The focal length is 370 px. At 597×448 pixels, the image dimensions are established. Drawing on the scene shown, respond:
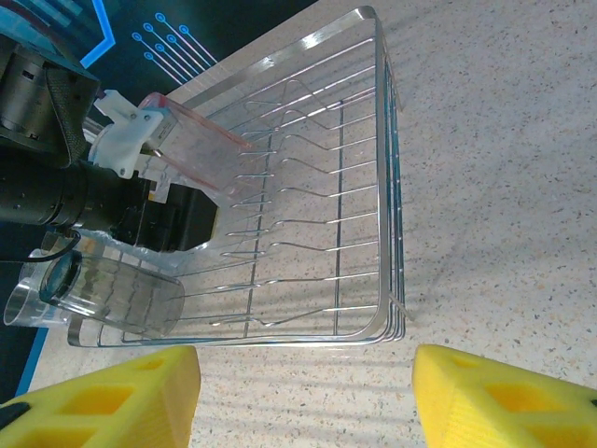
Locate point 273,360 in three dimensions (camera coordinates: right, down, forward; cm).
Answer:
(-2.7, 14.0, 38.4)

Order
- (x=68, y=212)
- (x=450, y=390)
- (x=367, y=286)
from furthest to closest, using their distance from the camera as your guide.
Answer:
(x=367, y=286) → (x=68, y=212) → (x=450, y=390)

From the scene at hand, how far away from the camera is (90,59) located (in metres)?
0.75

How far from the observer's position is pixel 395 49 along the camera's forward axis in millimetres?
453

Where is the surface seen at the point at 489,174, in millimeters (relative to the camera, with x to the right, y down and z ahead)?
(170, -48, 326)

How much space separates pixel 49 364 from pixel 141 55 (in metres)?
0.62

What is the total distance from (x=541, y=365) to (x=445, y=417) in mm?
234

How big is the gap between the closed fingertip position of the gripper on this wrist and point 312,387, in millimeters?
279

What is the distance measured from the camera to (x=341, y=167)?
0.43m

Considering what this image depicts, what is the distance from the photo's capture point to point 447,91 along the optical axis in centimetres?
38.6

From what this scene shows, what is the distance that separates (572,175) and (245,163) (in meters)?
0.39

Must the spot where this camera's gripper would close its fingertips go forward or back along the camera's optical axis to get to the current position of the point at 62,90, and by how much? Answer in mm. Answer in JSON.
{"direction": "forward", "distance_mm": 143}

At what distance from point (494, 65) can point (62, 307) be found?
0.51 meters

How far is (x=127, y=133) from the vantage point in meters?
0.35

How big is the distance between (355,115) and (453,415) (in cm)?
42.0

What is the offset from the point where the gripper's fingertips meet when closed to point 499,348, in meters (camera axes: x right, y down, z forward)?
(0.148, 0.056, 0.178)

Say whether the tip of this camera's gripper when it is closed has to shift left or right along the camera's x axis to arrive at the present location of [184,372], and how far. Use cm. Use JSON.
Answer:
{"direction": "left", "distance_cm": 2.8}

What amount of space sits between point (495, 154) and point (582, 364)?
181 millimetres

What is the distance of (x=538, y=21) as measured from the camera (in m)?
0.35

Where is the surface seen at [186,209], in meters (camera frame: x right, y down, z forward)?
(-0.103, -0.016, 0.330)

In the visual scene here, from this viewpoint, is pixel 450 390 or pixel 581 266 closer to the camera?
pixel 450 390

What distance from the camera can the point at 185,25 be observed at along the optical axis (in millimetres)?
663

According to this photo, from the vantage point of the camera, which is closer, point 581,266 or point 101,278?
point 581,266

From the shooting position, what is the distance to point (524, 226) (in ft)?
0.96

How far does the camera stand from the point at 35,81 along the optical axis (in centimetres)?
22.7

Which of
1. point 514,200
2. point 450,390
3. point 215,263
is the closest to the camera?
point 450,390

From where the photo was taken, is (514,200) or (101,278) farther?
(101,278)
